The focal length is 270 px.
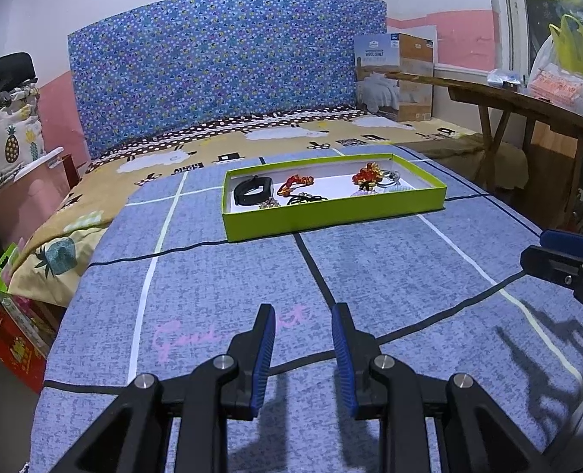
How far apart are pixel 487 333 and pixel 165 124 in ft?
5.144

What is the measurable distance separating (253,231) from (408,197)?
18.3 cm

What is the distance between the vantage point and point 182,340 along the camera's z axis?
0.570ft

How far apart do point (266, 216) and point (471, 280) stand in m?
0.212

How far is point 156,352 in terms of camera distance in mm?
163

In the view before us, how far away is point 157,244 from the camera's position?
0.945 ft

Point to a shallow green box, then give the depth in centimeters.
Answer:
[331, 217], 28.5 centimeters

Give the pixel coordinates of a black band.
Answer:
[252, 192]

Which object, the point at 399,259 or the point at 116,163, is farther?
the point at 116,163

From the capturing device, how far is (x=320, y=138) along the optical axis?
951 millimetres

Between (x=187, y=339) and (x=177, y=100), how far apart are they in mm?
1440

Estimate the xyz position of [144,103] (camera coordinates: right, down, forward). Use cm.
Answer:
(-81.0, -72.8, 115.9)

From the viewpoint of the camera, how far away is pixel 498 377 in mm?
117

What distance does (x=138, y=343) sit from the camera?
0.554 ft

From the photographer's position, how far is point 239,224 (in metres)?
0.270

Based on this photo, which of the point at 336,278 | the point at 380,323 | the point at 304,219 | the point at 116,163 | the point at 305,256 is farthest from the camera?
the point at 116,163

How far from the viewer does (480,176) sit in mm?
769

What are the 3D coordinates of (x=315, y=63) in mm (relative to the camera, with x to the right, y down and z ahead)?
(131, -1039, 1345)

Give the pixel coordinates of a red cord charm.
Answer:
[295, 182]

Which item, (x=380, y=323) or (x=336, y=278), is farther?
(x=336, y=278)
